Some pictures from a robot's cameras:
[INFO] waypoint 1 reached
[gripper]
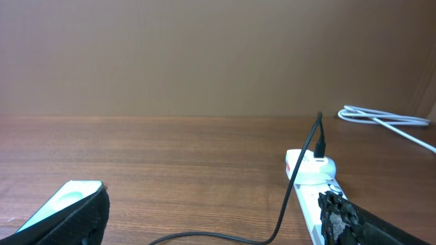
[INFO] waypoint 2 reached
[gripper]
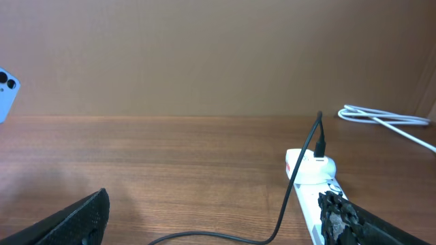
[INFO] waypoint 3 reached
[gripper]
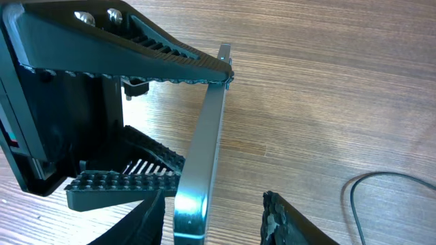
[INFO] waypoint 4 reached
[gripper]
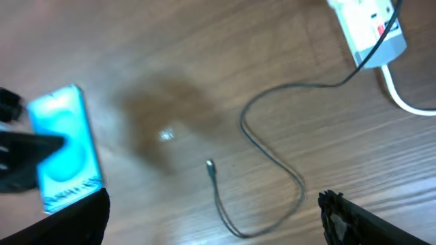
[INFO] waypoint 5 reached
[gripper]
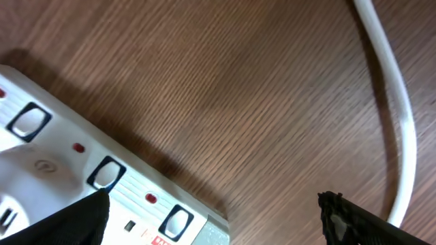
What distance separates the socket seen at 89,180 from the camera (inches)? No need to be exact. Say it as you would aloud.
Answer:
Five inches.
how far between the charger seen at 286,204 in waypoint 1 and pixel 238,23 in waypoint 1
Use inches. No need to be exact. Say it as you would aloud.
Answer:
Seventeen inches.
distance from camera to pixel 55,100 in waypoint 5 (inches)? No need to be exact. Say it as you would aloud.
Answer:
Six inches.
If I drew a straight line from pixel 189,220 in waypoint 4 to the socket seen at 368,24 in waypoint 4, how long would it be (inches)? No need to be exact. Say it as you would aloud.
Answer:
Eighteen inches.
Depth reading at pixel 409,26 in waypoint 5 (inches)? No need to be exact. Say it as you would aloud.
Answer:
Six inches.
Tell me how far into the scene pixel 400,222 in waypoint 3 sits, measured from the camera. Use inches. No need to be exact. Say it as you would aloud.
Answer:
Thirteen inches.
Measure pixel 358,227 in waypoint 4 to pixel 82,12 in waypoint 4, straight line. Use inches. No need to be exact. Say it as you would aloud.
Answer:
Twenty-two inches.
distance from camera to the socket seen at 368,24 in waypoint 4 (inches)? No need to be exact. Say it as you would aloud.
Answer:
Thirteen inches.
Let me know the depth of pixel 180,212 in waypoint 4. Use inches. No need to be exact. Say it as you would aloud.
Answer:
Eighteen inches.
